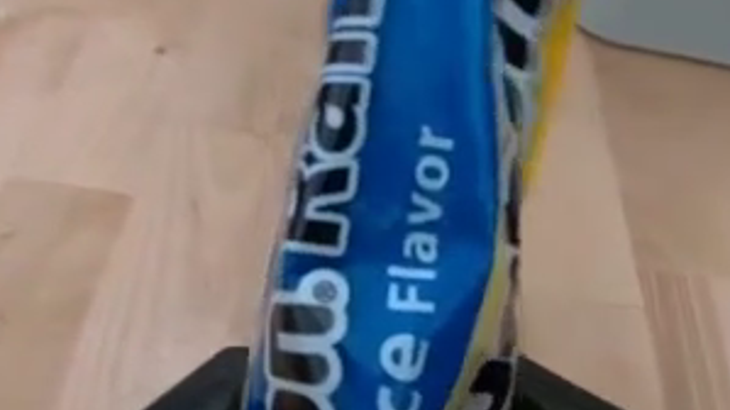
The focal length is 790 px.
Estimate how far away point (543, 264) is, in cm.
28.4
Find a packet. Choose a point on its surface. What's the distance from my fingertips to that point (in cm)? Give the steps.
Where the fingertips would meet: pixel (368, 395), depth ~ 11.0 cm
Packet: pixel (382, 357), depth ~ 7.1 cm
Ahead = object depth - fingertip depth = 7.1 - 11.0 = -3.9 cm
Right of the fingertips ~ -0.2 cm
Down from the fingertips ~ -1.0 cm
Total distance = sqrt(ahead**2 + right**2 + down**2) = sqrt((-3.9)**2 + (-0.2)**2 + (-1.0)**2) = 4.0 cm
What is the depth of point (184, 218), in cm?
28.5
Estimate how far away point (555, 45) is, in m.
0.082
